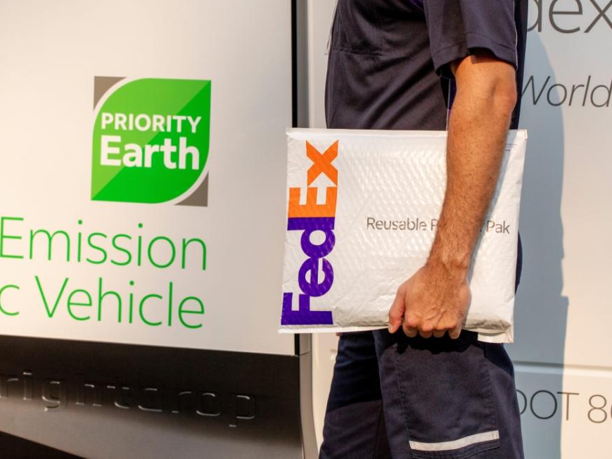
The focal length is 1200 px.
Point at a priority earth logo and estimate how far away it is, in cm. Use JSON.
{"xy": [151, 141], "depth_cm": 226.0}
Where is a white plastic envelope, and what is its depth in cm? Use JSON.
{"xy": [385, 229], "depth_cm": 183.3}
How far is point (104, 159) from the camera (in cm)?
226.9
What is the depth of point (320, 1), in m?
2.231
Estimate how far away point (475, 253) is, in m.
1.811
